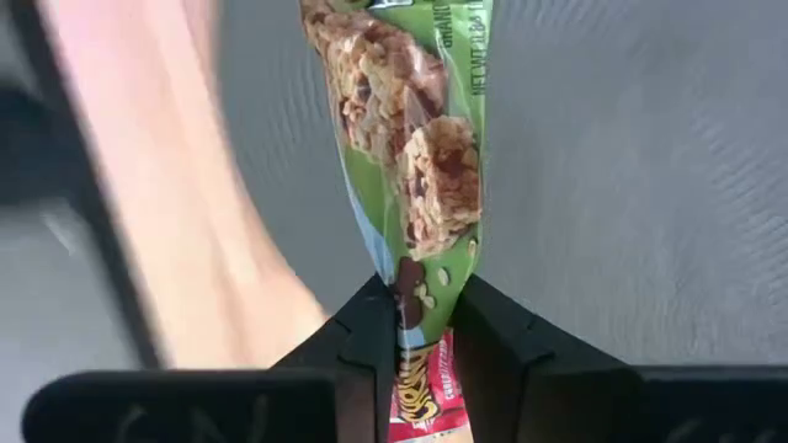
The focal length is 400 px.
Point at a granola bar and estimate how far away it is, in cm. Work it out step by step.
Location: (438, 158)
Opposite edges: (434, 119), (445, 250)
Apparent size = sqrt((445 - 434)^2 + (250 - 119)^2) = 131 px
Physical size ≈ 2.6 cm
Distance from the camera = focal length * physical size / apparent size = 400 * 2.6 / 131 = 7.9 cm
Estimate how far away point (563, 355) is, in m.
0.061
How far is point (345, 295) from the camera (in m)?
0.209
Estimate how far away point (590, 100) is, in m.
0.178
